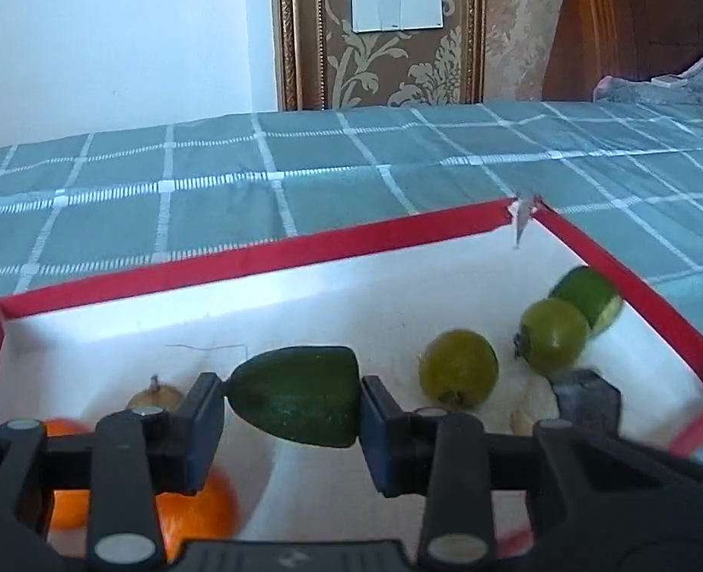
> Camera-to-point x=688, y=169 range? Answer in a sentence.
I'd estimate 0.51 m.
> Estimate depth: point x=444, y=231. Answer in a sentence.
It's about 0.33 m away.
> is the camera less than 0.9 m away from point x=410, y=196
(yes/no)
yes
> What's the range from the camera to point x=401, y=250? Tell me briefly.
Approximately 0.32 m.
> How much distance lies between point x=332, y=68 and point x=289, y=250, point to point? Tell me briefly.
approx 0.60 m
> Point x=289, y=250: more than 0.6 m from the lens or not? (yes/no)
no
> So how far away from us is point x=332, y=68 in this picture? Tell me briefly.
0.82 m, roughly.
